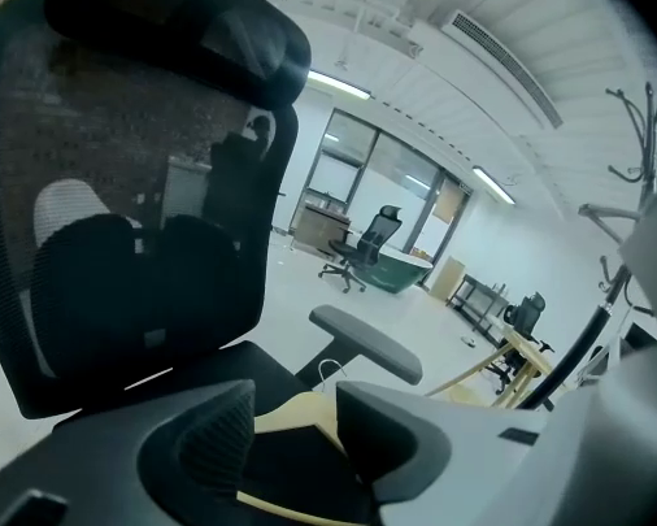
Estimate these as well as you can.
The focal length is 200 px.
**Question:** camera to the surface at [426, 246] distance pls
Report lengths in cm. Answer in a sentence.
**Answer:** The surface at [426, 246] appears at a camera distance of 614.0 cm.

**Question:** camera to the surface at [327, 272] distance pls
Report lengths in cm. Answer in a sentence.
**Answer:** The surface at [327, 272] appears at a camera distance of 347.9 cm.

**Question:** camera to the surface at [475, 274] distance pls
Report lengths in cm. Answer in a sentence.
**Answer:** The surface at [475, 274] appears at a camera distance of 580.3 cm.

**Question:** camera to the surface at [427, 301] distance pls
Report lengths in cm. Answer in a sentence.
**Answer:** The surface at [427, 301] appears at a camera distance of 511.7 cm.

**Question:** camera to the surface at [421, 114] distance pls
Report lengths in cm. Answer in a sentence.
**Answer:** The surface at [421, 114] appears at a camera distance of 396.5 cm.

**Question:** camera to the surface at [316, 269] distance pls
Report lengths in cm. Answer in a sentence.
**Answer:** The surface at [316, 269] appears at a camera distance of 361.4 cm.

